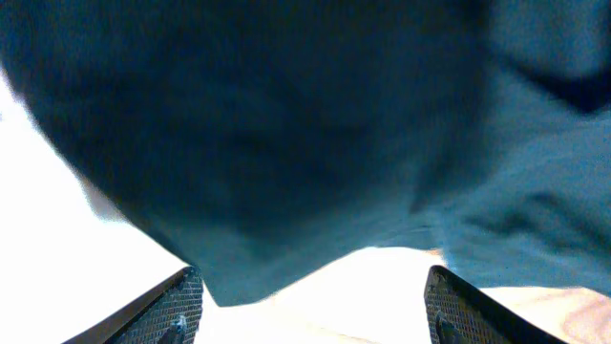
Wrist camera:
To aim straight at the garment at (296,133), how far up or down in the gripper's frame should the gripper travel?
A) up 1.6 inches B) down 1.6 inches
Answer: A
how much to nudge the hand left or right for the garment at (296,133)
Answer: Left 0.1 inches
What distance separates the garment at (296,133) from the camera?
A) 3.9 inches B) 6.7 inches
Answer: A
